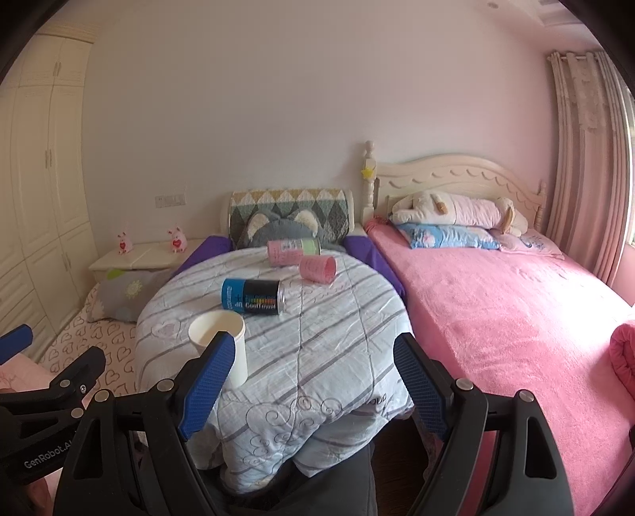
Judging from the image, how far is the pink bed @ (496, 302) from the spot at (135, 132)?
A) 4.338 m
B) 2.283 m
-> B)
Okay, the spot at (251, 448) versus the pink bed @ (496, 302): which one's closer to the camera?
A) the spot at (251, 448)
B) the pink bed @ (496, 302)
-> A)
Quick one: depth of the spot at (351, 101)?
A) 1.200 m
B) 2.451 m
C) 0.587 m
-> A)
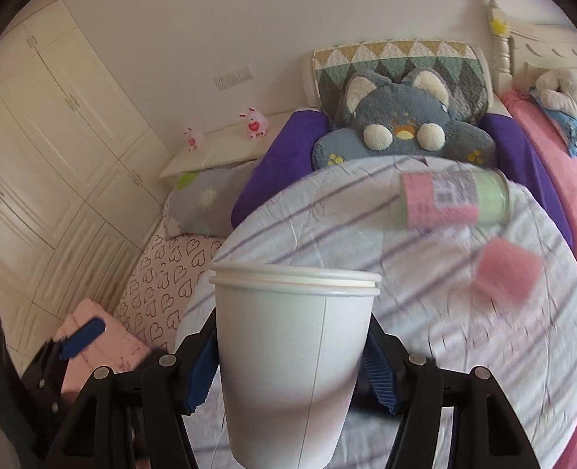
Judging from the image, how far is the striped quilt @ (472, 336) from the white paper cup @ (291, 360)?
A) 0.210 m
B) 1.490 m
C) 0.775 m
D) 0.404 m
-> A)
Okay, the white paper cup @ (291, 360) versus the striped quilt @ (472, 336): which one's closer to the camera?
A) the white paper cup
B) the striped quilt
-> A)
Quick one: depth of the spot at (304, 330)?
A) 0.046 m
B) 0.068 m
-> B)
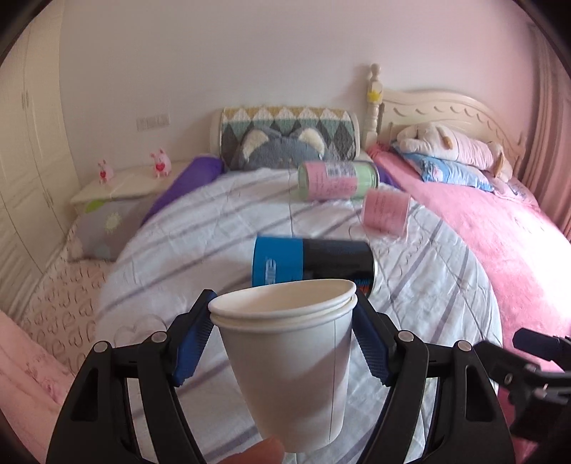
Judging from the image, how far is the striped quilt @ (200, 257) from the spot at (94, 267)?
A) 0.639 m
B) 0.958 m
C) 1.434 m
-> B)
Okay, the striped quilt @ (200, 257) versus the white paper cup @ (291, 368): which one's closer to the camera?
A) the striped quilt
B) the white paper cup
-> B)
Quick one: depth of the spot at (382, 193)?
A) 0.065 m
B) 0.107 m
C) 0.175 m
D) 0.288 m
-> D)
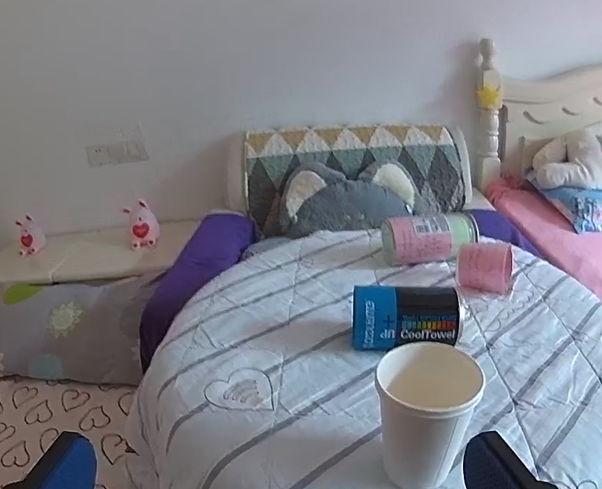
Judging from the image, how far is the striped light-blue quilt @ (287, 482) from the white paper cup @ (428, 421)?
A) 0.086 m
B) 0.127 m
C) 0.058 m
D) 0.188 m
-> B)
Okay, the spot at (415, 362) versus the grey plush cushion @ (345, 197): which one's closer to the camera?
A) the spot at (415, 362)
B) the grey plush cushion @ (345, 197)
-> A)
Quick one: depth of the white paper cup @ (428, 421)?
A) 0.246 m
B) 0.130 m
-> A)
